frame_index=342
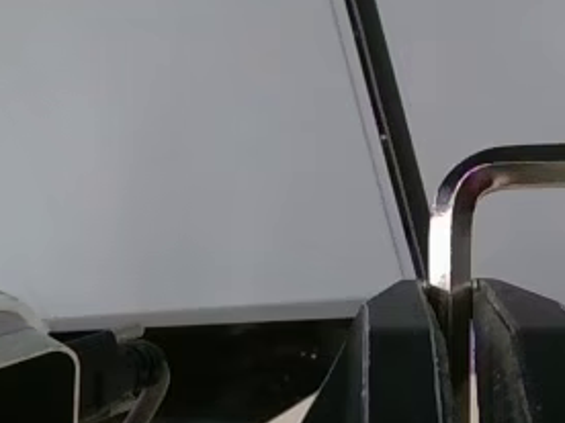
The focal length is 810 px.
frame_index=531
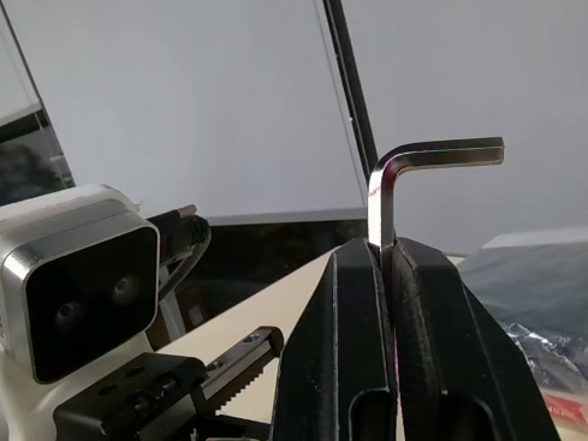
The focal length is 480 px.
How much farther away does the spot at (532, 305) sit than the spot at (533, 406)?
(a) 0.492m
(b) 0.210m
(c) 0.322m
(c) 0.322m
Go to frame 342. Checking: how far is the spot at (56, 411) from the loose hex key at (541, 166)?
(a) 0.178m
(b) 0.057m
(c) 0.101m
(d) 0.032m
(c) 0.101m
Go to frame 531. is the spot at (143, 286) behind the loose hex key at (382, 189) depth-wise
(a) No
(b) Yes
(b) Yes
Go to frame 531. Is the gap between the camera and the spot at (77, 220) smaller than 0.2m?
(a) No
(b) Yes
(b) Yes
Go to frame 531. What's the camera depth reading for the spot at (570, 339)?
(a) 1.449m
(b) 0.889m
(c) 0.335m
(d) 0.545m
(c) 0.335m
